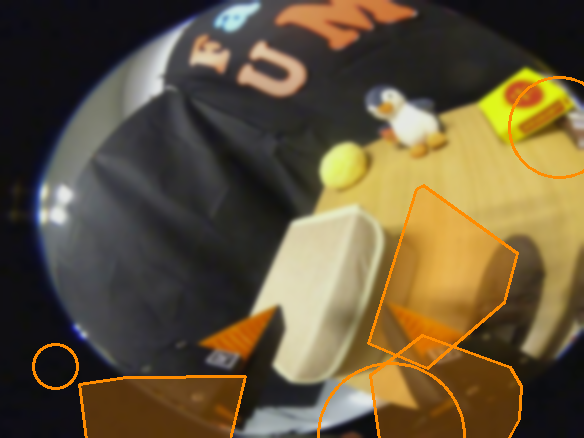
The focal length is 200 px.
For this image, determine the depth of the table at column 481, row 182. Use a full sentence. From where the picture was taken, the table at column 481, row 182 is about 8.9 inches away.
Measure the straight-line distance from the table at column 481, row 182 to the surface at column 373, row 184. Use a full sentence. The segment joining the table at column 481, row 182 and the surface at column 373, row 184 has a length of 12.1 inches.
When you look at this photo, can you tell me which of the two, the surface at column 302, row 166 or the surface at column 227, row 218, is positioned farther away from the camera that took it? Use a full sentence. Between the surface at column 302, row 166 and the surface at column 227, row 218, the greater distance from the camera belongs to the surface at column 302, row 166.
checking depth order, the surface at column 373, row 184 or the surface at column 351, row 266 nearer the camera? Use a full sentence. Looking at the surface at column 373, row 184 and the surface at column 351, row 266, the camera sits closer to the surface at column 351, row 266.
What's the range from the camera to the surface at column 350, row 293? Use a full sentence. The z-distance from the camera to the surface at column 350, row 293 is 7.6 inches.
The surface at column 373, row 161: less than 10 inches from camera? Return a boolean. false
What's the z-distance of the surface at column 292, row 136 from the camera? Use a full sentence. The camera depth at the surface at column 292, row 136 is 38.6 inches.
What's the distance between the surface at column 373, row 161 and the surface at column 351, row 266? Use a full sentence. The estimated distance from the surface at column 351, row 266 to the surface at column 373, row 161 is 19.6 inches.
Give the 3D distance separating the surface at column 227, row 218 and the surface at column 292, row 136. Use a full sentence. The Euclidean distance from the surface at column 227, row 218 to the surface at column 292, row 136 measures 22.9 inches.
